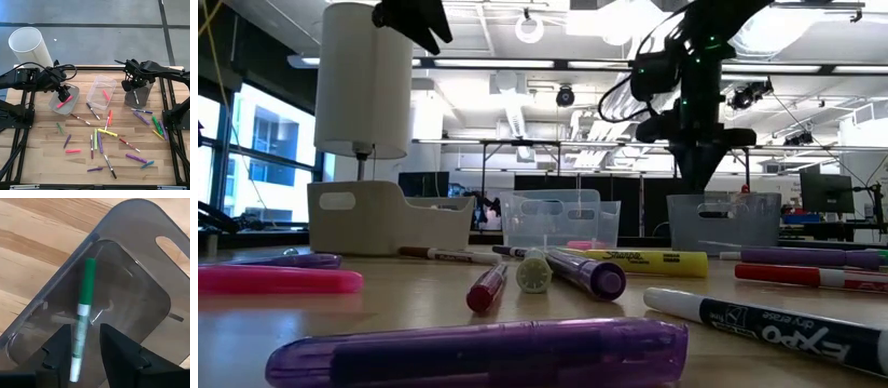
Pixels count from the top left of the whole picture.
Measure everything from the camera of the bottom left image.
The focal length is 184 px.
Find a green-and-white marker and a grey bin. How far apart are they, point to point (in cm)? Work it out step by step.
Green-and-white marker: at (81, 319), depth ≈ 19.2 cm
Grey bin: at (134, 299), depth ≈ 20.4 cm
Offset in the image plane ≈ 6.4 cm
Depth offset = 20.4 - 19.2 = 1.2 cm
Total distance = √(offset in the image plane² + depth offset²) = √(6.4² + 1.2²) = 6.5 cm
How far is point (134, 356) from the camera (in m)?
0.07
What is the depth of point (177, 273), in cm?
20.1
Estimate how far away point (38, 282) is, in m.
0.20
